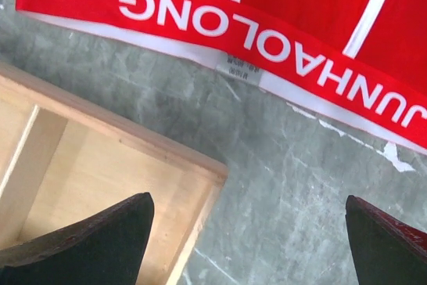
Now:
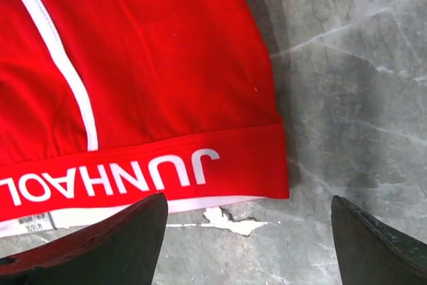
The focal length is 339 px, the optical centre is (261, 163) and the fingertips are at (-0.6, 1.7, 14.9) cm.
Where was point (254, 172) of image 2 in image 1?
out of view
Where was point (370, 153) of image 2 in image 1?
out of view
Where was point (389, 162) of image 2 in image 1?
out of view
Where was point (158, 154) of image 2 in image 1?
[396, 91]
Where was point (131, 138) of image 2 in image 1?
[388, 68]
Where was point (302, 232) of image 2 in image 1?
out of view
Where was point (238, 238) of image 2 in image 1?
[393, 171]
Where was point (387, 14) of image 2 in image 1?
out of view
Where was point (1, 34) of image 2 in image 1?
out of view
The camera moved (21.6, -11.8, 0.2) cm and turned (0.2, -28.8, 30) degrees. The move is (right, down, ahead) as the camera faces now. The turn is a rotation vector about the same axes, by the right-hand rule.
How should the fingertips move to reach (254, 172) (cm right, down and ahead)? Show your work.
Same point in image 1: out of view, so can't triangulate
Estimated depth ≈ 16.7 cm
Right of the camera = (x - centre x) · depth / focal length = (254 - 261) · 16.7 / 339 = -0.3 cm
Down from the camera = (y - centre y) · depth / focal length = (172 - 163) · 16.7 / 339 = 0.4 cm
Offset = (right, down, depth) - fingertips = (-0.3, 0.4, 16.7) - (-0.6, 1.7, 14.9) = (0.3, -1.3, 1.8) cm
Is that point where the fingertips would close? no
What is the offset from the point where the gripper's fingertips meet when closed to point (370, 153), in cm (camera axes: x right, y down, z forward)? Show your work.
Same point in image 1: out of view, so can't triangulate
Estimated depth ≈ 15.3 cm
Right of the camera = (x - centre x) · depth / focal length = (370 - 261) · 15.3 / 339 = 4.9 cm
Down from the camera = (y - centre y) · depth / focal length = (153 - 163) · 15.3 / 339 = -0.5 cm
Offset = (right, down, depth) - fingertips = (4.9, -0.5, 15.3) - (-0.6, 1.7, 14.9) = (5.5, -2.2, 0.4) cm
Is that point where the fingertips would close? no
